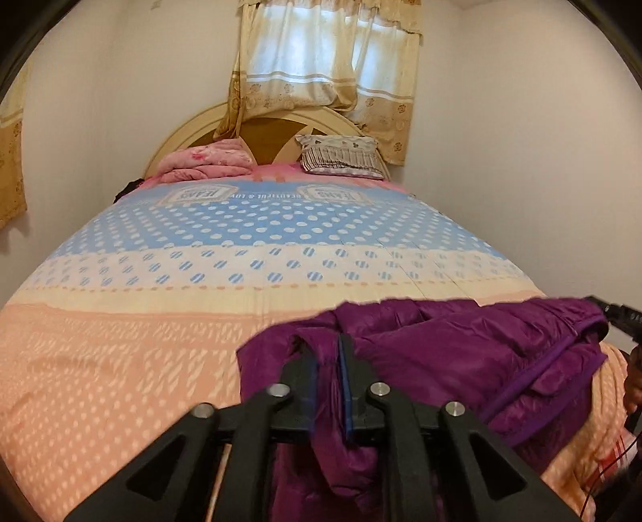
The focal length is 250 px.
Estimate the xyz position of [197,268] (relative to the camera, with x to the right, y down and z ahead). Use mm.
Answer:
(-241, -14, 432)

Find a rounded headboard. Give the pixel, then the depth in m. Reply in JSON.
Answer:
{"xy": [277, 133], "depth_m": 1.471}

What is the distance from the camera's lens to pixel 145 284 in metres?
0.37

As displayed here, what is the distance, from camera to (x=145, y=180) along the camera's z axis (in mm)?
1173

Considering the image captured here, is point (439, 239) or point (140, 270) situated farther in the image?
point (439, 239)

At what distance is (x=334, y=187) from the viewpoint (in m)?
1.14

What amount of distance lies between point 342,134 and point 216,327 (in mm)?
1655

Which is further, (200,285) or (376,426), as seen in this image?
(200,285)

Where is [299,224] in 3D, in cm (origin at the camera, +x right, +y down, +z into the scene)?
(-6.8, -14.1, 67.5)

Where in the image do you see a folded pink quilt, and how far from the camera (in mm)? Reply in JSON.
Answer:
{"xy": [209, 160], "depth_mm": 1110}

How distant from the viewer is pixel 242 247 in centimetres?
52.2

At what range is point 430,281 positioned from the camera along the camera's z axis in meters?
0.51

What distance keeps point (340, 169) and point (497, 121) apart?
1.21m

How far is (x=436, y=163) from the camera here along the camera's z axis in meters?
1.79

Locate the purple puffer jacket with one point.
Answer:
(461, 361)

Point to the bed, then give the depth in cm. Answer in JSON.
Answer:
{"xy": [168, 289], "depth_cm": 36.7}

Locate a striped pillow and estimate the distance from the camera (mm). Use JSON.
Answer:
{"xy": [341, 157], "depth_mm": 1449}

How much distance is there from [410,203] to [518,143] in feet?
3.25

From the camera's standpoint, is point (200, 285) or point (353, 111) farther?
point (353, 111)

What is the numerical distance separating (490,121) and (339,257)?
169.3cm

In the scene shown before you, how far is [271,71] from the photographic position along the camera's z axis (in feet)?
3.92

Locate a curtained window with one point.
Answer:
[321,48]

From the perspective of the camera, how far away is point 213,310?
34.6cm
